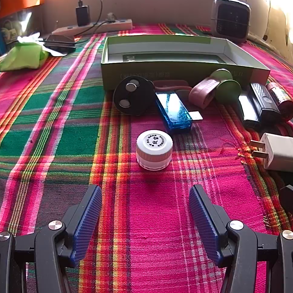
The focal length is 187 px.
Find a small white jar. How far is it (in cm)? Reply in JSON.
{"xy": [154, 149], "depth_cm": 12.9}
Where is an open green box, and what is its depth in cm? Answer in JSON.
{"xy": [175, 69], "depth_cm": 20.5}
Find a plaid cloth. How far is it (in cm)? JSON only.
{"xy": [25, 147], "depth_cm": 15.5}
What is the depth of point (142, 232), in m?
0.10
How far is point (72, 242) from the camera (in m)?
0.07
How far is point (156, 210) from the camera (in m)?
0.12
